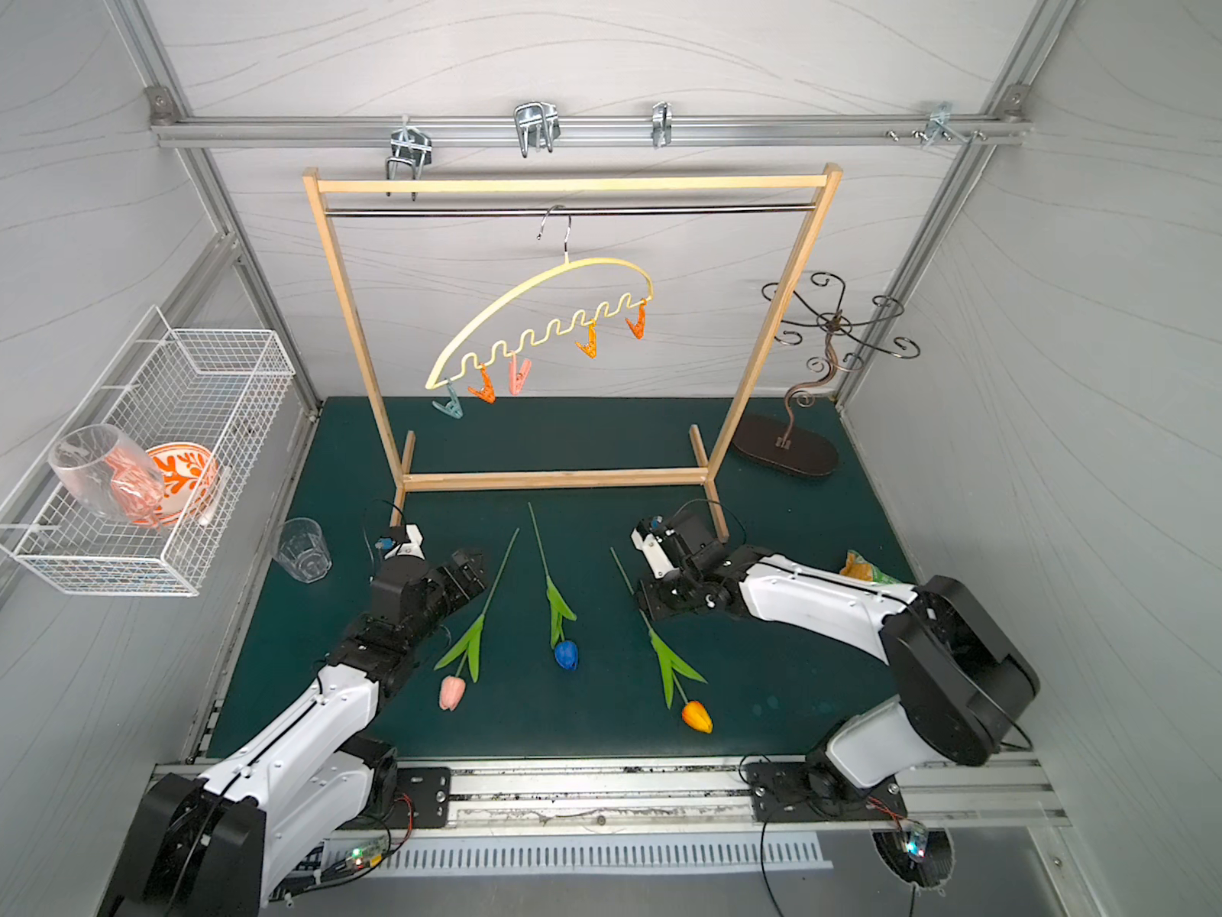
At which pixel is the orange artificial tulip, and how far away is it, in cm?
(695, 716), 79.6 cm
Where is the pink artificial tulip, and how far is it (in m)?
(452, 689), 0.817 m
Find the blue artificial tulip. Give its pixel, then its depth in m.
(567, 655), 0.853 m
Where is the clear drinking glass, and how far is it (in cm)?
(302, 551), 98.1 cm
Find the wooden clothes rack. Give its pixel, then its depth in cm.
(407, 478), 106.1 cm
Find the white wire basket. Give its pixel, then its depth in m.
(231, 377), 0.829 m
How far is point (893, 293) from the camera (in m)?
1.057
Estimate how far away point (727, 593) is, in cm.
65.9
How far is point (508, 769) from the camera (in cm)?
78.5
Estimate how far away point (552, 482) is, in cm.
106.6
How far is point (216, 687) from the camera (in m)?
0.896
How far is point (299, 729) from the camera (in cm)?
50.9
